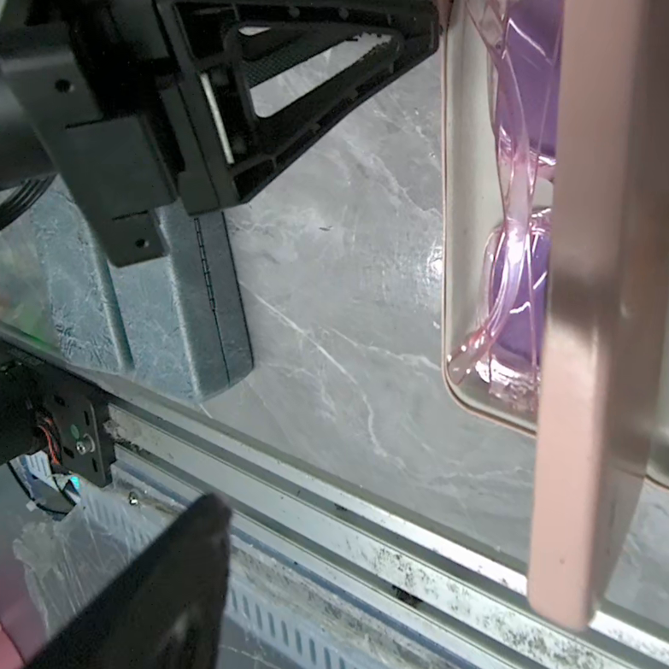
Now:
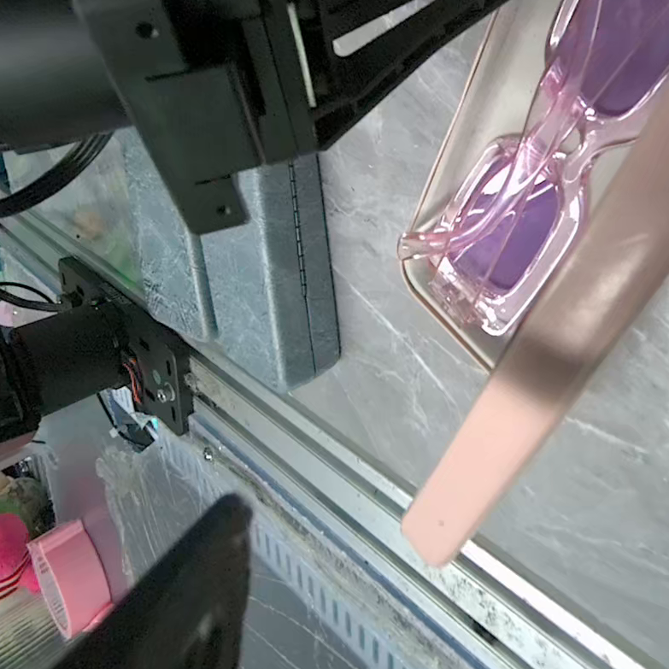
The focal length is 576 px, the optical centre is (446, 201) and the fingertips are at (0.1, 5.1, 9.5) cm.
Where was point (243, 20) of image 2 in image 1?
[156, 72]
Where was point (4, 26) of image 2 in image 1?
out of view
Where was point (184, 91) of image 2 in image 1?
[100, 137]
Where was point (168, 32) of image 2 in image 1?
[84, 87]
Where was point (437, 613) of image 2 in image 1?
[364, 591]
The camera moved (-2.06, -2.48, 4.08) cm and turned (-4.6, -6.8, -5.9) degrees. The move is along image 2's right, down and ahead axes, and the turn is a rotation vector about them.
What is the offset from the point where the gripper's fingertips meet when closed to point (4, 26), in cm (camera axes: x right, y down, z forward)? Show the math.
Same point in image 1: out of view, so can't triangulate
Estimated depth: about 11.4 cm
Right of the camera: about -8.8 cm
Down from the camera: about -3.3 cm
Offset = (right, down, depth) - fingertips = (-8.8, -3.3, 11.4) - (0.1, 5.1, 9.5) = (-8.9, -8.4, 1.9) cm
Would the fingertips close on that exact spot? no
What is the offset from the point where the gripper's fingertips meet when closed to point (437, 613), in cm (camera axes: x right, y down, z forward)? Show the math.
Same point in image 1: (364, 591)
Lens distortion: small
Without the rotation = (364, 591) rotated by (4.6, 6.8, 5.9) degrees = (400, 516)
Disparity in y = 516 - 613 = -97 px
Pixels from centre = 516 - 201 = 315 px
Depth = (focal length * move down - pixels from centre * move ahead) / disparity = (576 * (-2.48) - 315 * 4.08) / (-97) = (-1428.48 - 1285.2) / (-97) = -2713.68 / (-97) = 28.0 cm
Right of the camera: about -0.5 cm
Down from the camera: about 18.7 cm
Offset = (right, down, depth) - fingertips = (-0.5, 18.7, 28.0) - (0.1, 5.1, 9.5) = (-0.6, 13.6, 18.5) cm
Would the fingertips close on that exact spot? no
